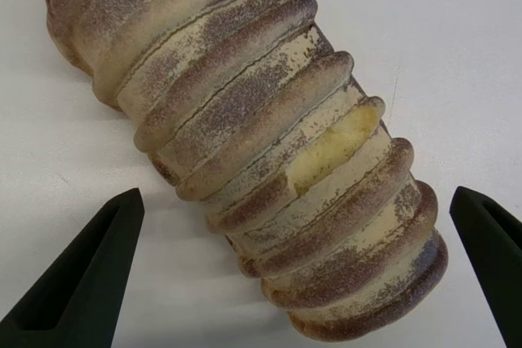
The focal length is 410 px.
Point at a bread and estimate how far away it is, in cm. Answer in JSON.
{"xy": [207, 57], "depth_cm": 10.0}
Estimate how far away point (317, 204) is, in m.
0.111
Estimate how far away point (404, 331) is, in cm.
16.9
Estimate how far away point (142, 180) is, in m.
0.142
